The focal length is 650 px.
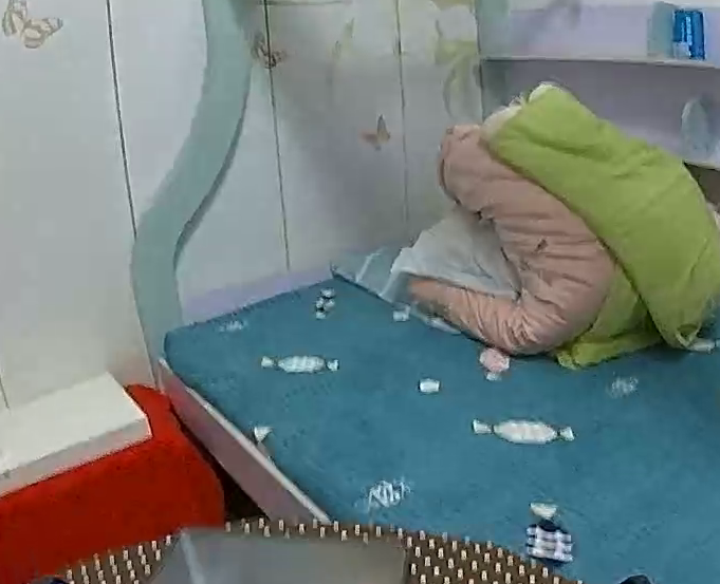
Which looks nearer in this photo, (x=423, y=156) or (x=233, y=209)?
(x=233, y=209)

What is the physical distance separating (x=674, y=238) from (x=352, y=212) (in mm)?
895

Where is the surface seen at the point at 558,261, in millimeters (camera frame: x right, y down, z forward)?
(389, -68, 1246)

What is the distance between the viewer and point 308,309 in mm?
1632

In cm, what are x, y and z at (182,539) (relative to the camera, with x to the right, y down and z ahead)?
(-10.9, 14.8, 36.6)

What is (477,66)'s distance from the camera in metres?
1.959

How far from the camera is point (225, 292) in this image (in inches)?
65.10

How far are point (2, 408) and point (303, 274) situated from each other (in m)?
0.864

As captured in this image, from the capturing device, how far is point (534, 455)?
1003 millimetres

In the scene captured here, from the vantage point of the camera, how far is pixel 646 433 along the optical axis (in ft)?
3.367

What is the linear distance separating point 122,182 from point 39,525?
2.588 ft

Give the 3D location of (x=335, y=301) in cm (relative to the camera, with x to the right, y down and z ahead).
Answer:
(-6.2, 2.4, 167.1)

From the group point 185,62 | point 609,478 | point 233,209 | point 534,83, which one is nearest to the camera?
point 609,478

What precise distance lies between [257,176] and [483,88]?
822 millimetres

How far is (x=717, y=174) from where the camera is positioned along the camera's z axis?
56.91 inches

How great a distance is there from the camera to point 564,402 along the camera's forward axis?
1147 mm

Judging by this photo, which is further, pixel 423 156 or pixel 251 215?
pixel 423 156

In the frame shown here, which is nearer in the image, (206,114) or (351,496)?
(351,496)

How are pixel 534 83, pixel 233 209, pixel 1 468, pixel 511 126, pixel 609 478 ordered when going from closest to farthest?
pixel 609 478 → pixel 1 468 → pixel 511 126 → pixel 233 209 → pixel 534 83

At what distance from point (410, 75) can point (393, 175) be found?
0.304 meters

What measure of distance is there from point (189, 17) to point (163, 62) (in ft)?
0.428

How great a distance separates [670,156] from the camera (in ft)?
4.288

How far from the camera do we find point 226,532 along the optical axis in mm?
355
